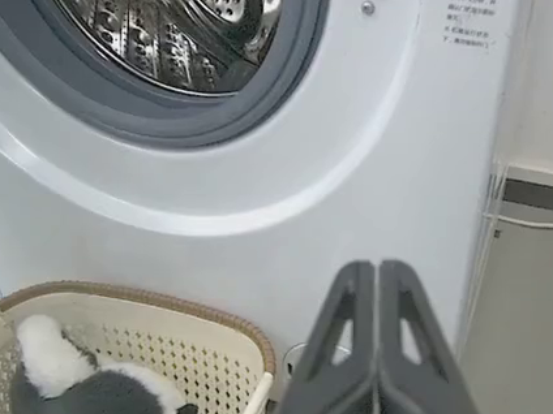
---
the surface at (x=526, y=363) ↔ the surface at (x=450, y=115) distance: 0.453m
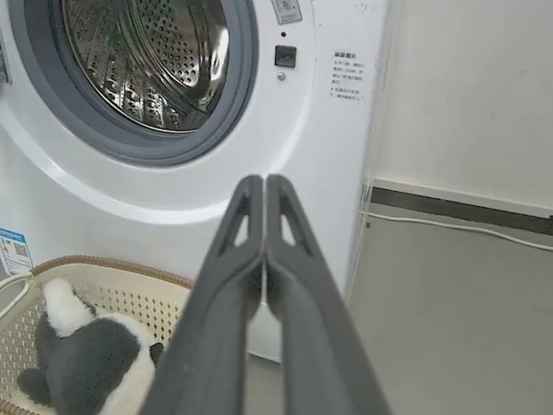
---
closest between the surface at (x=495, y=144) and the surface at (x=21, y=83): the surface at (x=21, y=83)
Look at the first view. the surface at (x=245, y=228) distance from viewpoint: 0.562m
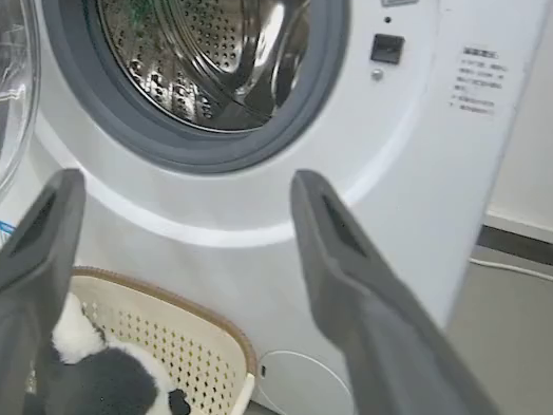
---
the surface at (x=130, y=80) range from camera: 0.602m
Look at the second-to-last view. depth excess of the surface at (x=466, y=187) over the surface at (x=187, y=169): 0.445m
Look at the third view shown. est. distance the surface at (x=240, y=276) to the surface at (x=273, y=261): 0.050m
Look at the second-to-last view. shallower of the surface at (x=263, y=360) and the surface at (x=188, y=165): the surface at (x=188, y=165)
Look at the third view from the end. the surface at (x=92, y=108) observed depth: 0.592m
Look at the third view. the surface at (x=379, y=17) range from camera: 0.407m
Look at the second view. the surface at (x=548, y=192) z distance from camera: 0.950m
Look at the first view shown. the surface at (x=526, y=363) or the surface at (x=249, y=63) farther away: the surface at (x=526, y=363)
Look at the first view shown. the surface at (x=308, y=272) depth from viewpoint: 0.556m
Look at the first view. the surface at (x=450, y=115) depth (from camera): 0.425m
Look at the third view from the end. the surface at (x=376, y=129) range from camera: 0.462m
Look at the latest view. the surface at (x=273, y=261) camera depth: 0.537m
